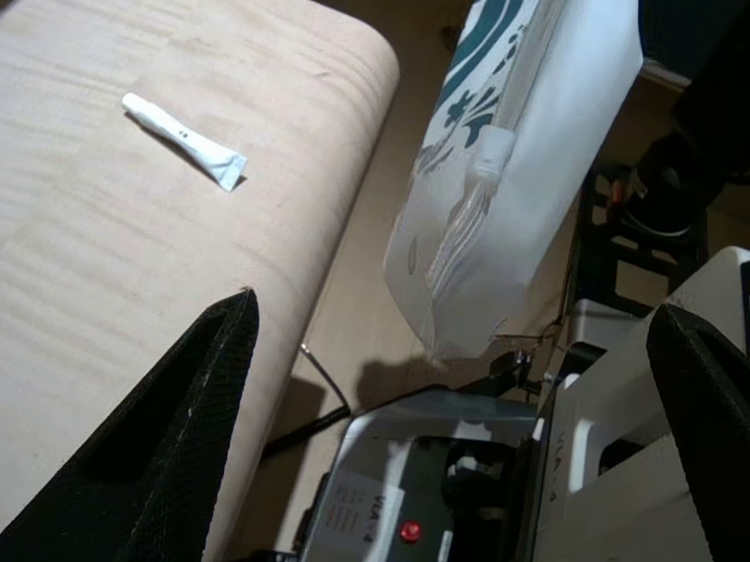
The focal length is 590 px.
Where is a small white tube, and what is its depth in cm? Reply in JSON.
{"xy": [183, 142], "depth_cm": 30.0}
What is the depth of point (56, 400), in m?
0.235
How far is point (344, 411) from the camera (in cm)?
106.0
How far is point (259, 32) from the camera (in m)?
0.372
